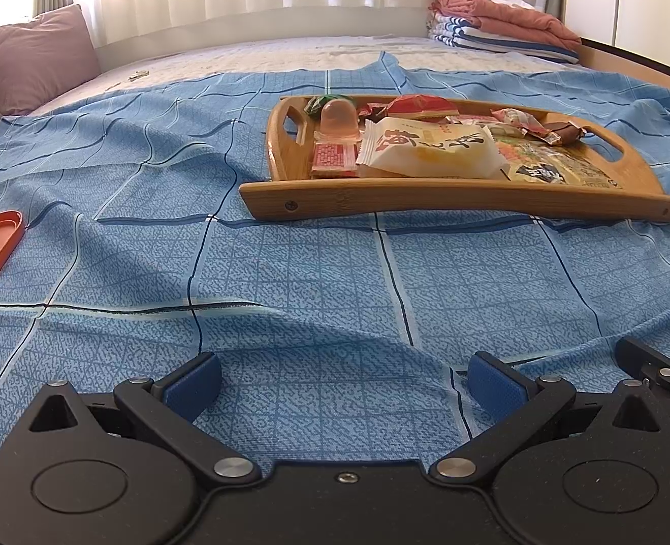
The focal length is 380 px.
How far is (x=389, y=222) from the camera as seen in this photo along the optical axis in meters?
0.23

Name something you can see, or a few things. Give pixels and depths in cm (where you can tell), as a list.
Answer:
- blue bedsheet [298,280]: 19.1 cm
- small pink packet [334,159]: 28.2 cm
- clear pink jelly cup [340,115]
- red packet [423,105]: 30.7 cm
- purple pillow [34,60]
- big white snack bag [430,150]: 24.7 cm

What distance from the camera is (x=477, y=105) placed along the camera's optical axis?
416 mm

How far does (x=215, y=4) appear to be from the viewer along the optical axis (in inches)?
49.11

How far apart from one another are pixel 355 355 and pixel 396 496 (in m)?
0.10

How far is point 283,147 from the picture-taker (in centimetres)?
26.1

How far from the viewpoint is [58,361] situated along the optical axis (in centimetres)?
14.3

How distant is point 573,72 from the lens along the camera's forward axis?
0.73 metres

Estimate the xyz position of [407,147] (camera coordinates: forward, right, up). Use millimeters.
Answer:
(249, 50, 87)

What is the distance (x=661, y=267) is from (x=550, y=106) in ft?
1.46

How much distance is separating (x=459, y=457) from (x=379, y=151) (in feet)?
0.74

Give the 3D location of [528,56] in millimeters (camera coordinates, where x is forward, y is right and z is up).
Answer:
(1090, 700, 787)

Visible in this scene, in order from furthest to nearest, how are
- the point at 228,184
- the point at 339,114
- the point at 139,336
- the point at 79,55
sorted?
1. the point at 79,55
2. the point at 339,114
3. the point at 228,184
4. the point at 139,336

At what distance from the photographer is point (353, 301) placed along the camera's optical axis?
179 millimetres

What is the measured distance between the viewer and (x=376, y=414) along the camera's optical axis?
0.13m

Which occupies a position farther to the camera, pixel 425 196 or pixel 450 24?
pixel 450 24

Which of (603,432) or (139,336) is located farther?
(139,336)

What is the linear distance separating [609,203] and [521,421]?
0.810 feet
